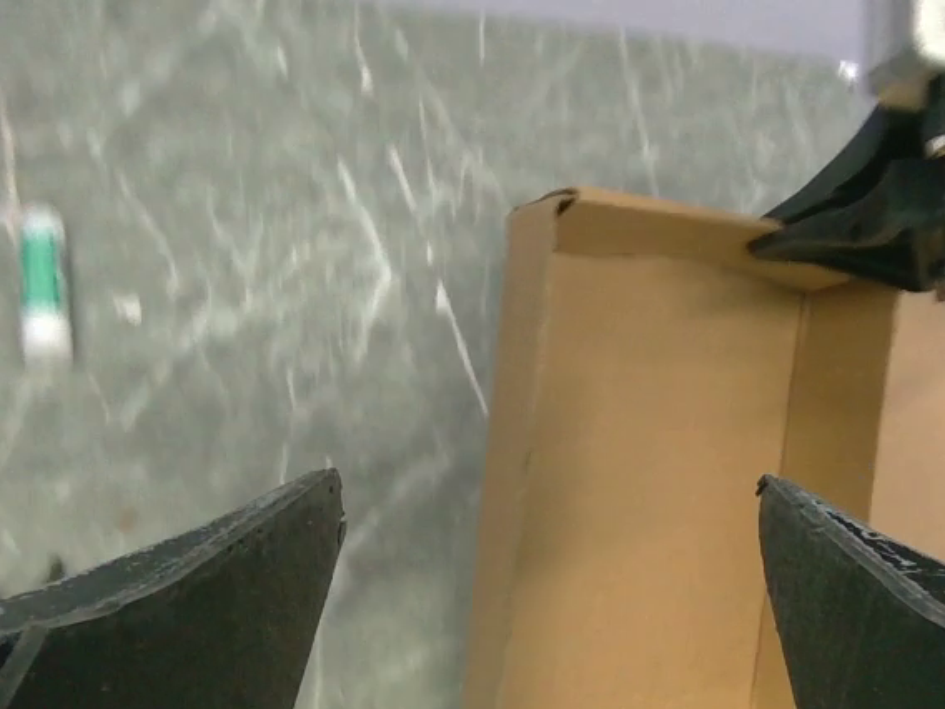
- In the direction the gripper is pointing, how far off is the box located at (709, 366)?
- ~17.2 cm
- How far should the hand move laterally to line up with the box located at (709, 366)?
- 7.3 cm to the right
